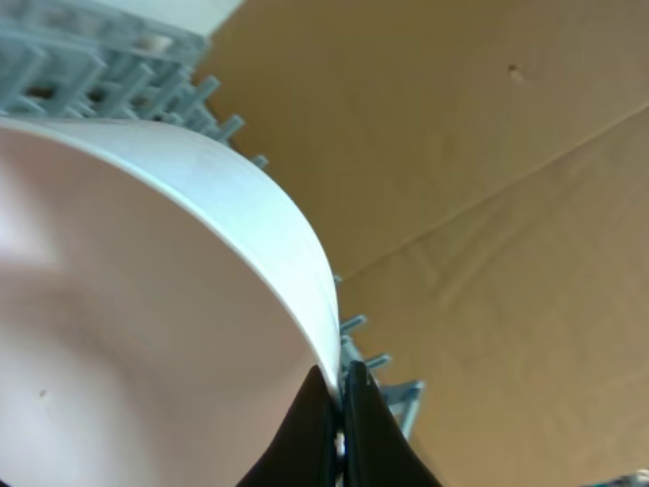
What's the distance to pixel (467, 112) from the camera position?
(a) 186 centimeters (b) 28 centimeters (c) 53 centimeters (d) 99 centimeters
(c)
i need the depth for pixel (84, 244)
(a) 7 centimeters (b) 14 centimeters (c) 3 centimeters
(b)
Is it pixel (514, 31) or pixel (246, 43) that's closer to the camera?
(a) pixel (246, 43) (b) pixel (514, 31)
(b)
